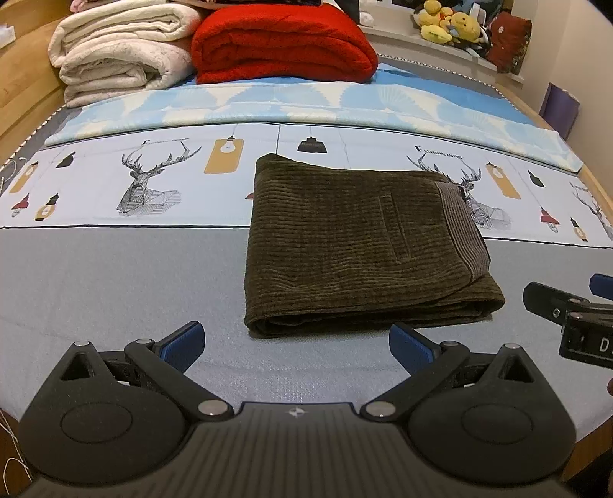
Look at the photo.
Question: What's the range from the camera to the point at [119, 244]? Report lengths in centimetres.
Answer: About 37.8cm.

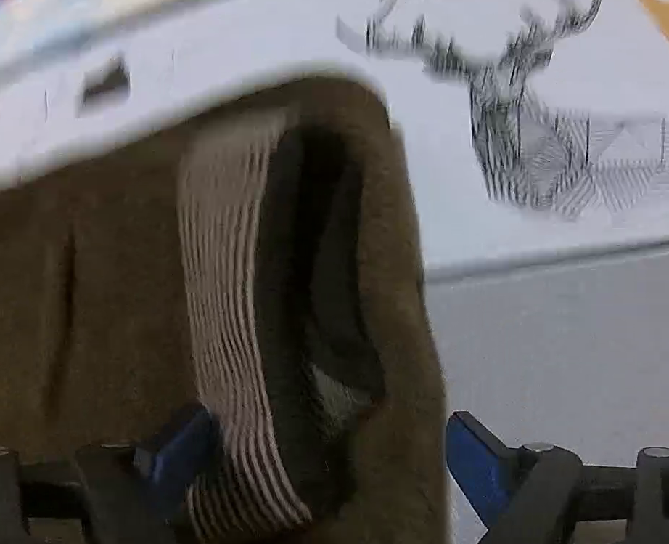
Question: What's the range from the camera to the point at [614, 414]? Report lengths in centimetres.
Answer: About 18.1cm.

